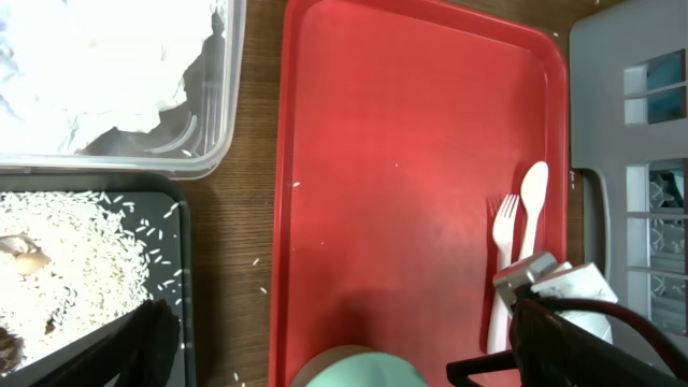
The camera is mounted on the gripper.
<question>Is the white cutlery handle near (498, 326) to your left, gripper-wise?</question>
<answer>no</answer>
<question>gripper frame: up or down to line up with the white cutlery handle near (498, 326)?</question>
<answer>down</answer>
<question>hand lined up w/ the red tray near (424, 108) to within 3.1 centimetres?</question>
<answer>no</answer>
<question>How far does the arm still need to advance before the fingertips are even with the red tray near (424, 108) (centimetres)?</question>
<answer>24.8 centimetres</answer>
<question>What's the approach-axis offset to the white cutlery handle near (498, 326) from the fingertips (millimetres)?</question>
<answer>171 millimetres</answer>
